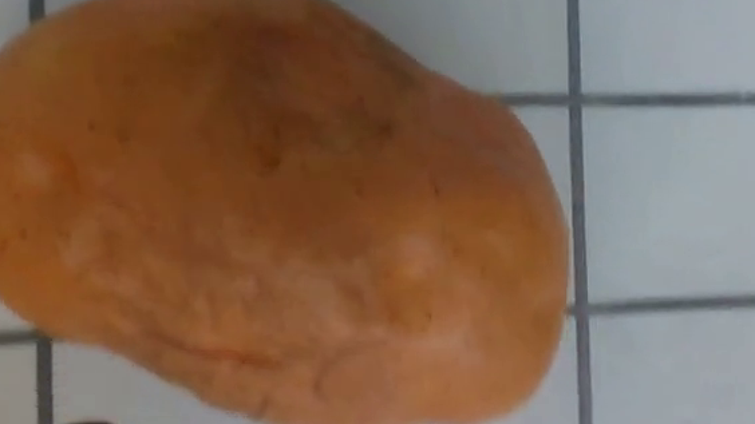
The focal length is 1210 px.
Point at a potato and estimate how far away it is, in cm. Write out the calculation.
Position in the image: (255, 207)
Endpoints: (187, 388), (352, 16)
Span in pixels = sqrt((352 - 187)^2 + (388 - 16)^2) = 407 px
True span ≈ 5.7 cm
Depth = focal length * true span / span in pixels = 1210 * 5.7 / 407 = 16.9 cm
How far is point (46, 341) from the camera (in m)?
0.201
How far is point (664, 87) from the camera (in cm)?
22.6
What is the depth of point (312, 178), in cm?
15.8
